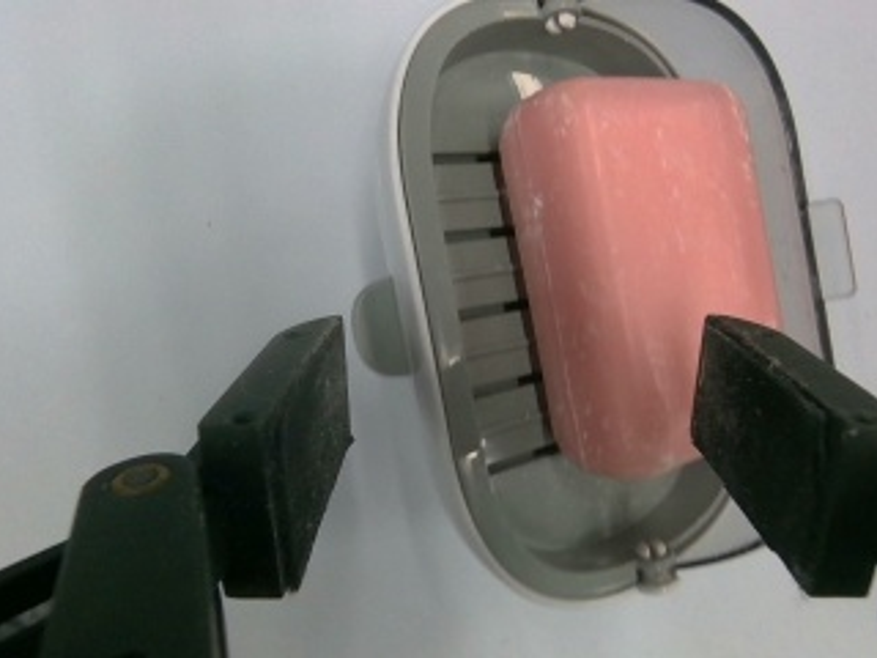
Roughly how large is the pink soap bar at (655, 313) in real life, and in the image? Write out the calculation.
Physical span ≈ 9.0 cm
Edges: (612, 81), (683, 461)
Apparent span = √((683 − 612)² + (461 − 81)²) = 387 px
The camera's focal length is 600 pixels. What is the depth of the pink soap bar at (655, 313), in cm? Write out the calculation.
Depth = focal length × physical span / apparent span = 600 × 9.0 / 387 = 14.0 cm
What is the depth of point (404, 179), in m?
0.134
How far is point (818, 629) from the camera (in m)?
0.176
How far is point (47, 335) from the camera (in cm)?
16.8
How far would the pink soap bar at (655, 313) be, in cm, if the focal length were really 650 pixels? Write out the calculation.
Depth = focal length × physical span / apparent span = 650 × 9.0 / 387 = 15.1 cm
